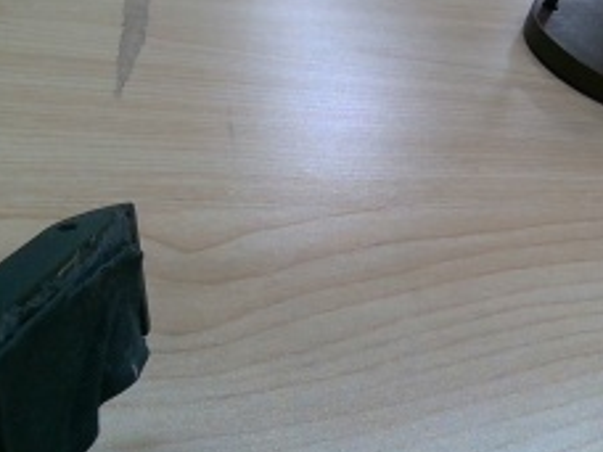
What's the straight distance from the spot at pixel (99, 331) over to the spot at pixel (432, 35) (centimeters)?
approximately 22 cm

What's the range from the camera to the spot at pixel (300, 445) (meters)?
approximately 0.12 m

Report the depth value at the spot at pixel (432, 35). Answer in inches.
approximately 10 in

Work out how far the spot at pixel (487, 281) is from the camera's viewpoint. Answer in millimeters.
approximately 159 mm

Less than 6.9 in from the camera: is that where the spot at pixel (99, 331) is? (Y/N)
Y

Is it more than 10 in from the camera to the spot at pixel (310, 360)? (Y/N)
N

